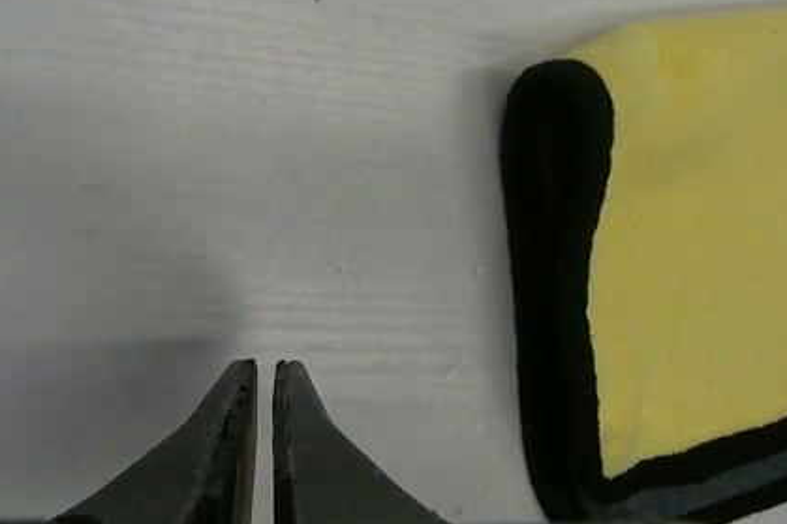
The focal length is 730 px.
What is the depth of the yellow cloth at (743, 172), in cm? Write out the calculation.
Physical span ≈ 12.3 cm
Edges: (734, 14), (758, 425)
Span in pixels = √((758 - 734)² + (425 - 14)²) = 412 px
Distance = focal length · physical span / span in pixels = 730 · 12.3 / 412 = 21.8 cm
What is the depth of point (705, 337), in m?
0.209
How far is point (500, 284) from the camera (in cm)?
19.0
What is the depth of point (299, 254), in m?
0.171
